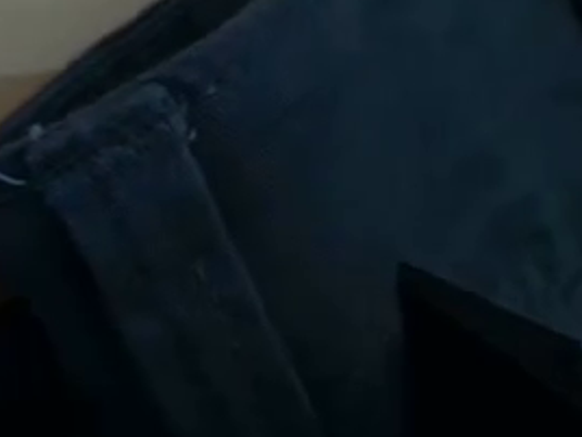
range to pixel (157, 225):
3.5in
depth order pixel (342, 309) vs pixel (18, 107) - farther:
Pixel (342, 309)
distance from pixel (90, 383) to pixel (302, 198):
1.6in
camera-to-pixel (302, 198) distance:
4.3in
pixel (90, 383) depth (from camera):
3.5in
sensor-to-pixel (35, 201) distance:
3.2in
